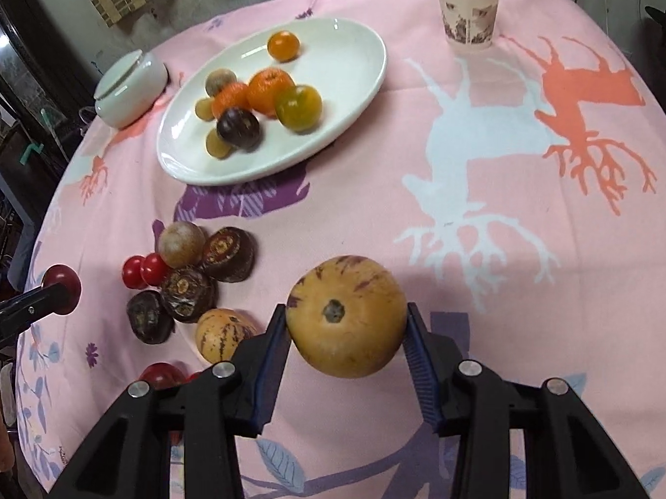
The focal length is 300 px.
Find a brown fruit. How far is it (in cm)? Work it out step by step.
Location: (348, 308)
Edges: (315, 267), (382, 367)
Size in pixels = sqrt((382 - 315)^2 + (367 - 267)^2) = 120 px
Real size: about 4.4 cm
Depth = focal length * real size / size in pixels = 300 * 4.4 / 120 = 11.0 cm
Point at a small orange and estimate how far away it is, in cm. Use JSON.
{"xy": [271, 81], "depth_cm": 24.0}
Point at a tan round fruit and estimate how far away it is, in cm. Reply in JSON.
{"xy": [222, 330], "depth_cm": 16.3}
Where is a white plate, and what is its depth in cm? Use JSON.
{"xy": [342, 58], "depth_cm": 28.8}
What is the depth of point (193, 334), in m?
0.200
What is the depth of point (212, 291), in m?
0.205
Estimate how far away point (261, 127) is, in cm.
27.2
